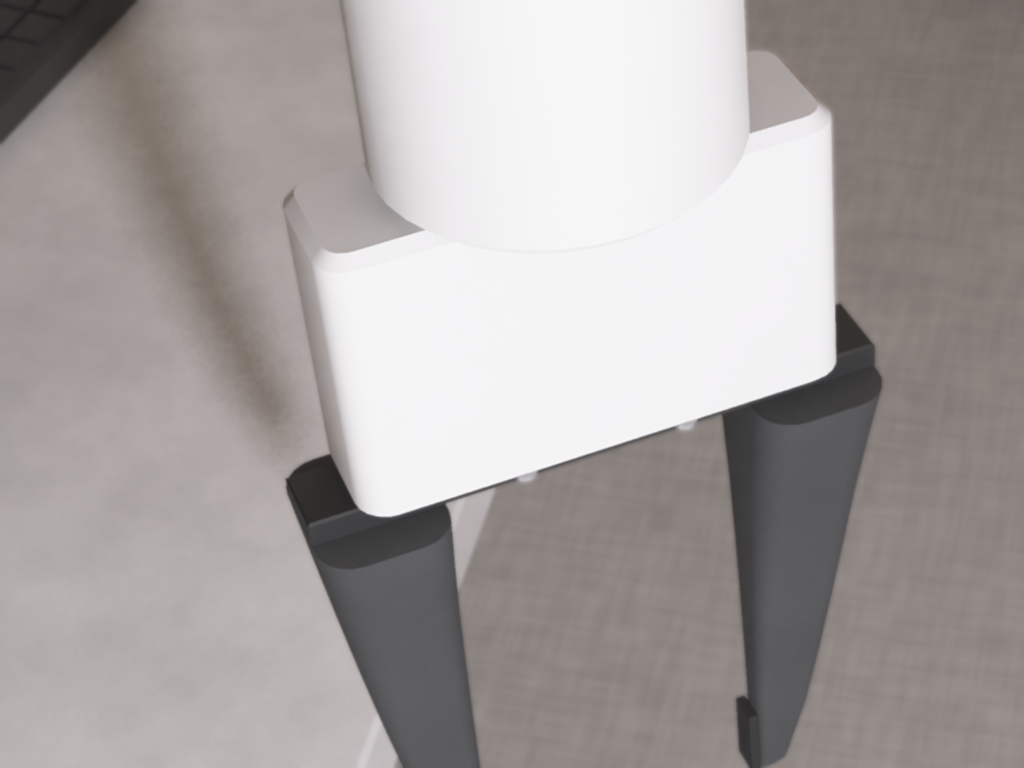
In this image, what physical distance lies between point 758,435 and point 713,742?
106.9 centimetres

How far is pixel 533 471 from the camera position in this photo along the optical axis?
492mm

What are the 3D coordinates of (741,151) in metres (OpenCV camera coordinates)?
(0.041, -0.041, 0.450)

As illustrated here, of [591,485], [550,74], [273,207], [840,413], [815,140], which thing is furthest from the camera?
[591,485]

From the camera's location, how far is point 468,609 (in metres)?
1.654

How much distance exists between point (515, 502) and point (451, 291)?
1.271 m

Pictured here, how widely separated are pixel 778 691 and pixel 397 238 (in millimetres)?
174

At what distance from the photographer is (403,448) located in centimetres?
47.3

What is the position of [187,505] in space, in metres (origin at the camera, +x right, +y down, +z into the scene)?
(-0.111, 0.041, 0.861)

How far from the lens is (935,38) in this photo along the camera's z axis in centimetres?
207.8

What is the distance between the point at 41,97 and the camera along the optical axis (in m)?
1.036

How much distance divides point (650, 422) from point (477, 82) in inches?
3.97

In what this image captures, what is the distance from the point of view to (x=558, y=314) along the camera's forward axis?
0.468 m

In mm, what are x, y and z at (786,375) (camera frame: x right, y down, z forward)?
(54, -2, 498)

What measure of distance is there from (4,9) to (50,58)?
4.1cm

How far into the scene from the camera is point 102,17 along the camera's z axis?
1064mm

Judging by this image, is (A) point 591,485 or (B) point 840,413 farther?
(A) point 591,485

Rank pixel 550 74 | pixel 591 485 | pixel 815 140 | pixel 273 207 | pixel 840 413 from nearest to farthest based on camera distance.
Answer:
pixel 550 74 < pixel 815 140 < pixel 840 413 < pixel 273 207 < pixel 591 485

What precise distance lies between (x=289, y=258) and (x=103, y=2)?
0.598 feet

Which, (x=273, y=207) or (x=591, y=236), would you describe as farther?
(x=273, y=207)

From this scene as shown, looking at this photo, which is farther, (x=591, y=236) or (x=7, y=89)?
(x=7, y=89)

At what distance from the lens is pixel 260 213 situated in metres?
0.976

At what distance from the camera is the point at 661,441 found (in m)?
1.756
